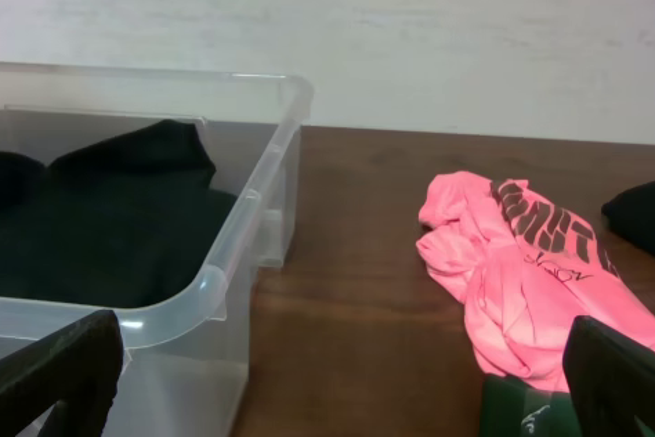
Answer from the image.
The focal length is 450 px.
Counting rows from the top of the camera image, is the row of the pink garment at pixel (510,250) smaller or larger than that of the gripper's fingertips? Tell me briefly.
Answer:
The row number is smaller for the pink garment at pixel (510,250).
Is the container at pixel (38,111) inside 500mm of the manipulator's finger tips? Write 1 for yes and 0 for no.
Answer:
1
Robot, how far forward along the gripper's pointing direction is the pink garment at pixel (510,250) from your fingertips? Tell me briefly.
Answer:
210mm forward.
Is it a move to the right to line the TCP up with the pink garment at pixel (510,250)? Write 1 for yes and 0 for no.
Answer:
1
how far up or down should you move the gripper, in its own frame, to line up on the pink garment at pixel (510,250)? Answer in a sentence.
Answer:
It's 110mm down.
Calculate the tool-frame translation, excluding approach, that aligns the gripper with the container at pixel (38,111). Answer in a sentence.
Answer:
It's 276mm left and 33mm down in the gripper's frame.
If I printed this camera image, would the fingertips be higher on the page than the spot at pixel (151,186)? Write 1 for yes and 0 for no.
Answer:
0.
